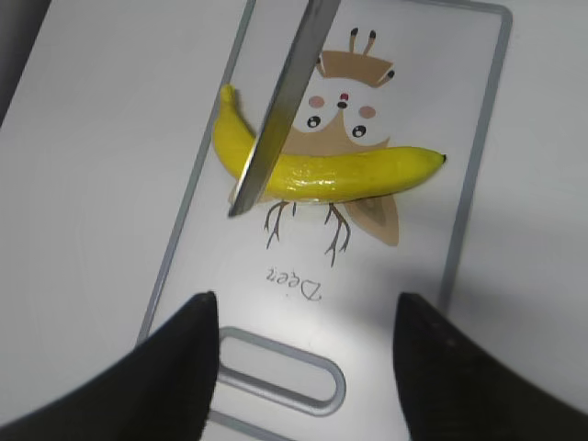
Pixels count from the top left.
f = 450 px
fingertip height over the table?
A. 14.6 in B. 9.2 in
B.
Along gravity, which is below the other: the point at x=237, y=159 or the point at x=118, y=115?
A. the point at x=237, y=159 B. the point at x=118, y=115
B.
